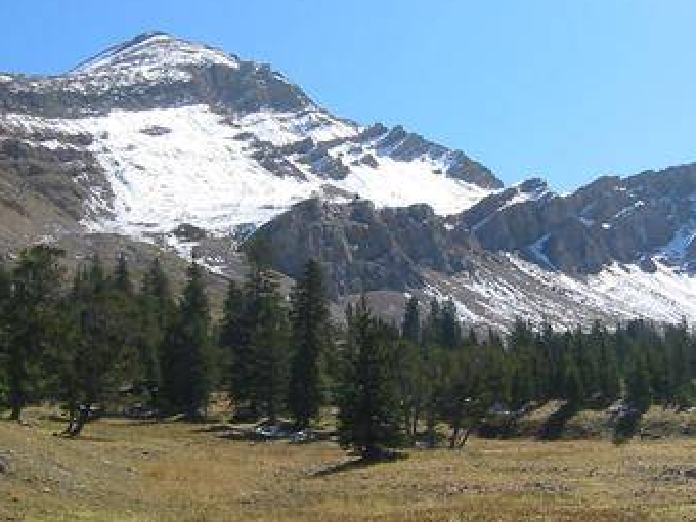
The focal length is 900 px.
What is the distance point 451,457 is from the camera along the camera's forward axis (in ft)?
229

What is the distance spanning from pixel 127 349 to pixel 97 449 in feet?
55.8

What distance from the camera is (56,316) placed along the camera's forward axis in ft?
256

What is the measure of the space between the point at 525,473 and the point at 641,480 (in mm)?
8369

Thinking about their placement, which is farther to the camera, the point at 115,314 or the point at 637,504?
the point at 115,314

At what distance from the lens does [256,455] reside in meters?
70.9

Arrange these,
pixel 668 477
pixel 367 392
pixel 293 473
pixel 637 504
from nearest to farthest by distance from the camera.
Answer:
1. pixel 637 504
2. pixel 668 477
3. pixel 293 473
4. pixel 367 392

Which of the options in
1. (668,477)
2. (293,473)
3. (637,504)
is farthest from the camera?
(293,473)

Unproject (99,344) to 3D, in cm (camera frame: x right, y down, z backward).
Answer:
(-2006, 679, -7269)

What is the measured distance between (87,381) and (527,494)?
41.4m

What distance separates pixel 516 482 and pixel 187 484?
17861 mm

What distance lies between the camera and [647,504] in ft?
115

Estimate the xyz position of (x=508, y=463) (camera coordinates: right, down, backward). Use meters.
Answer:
(11.41, 14.41, -63.89)

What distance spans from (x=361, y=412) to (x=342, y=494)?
24263mm

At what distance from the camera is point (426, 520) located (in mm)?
30443

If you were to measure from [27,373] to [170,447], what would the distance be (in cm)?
1538

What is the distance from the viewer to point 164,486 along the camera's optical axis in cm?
4637

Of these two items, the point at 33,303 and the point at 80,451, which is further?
the point at 33,303

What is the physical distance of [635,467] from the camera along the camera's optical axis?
58.3 meters

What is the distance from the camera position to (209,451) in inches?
2805

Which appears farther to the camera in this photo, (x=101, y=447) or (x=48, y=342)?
(x=48, y=342)

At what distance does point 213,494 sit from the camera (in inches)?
1776

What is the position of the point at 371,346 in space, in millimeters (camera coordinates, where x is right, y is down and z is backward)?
(1839, 6755, -70675)
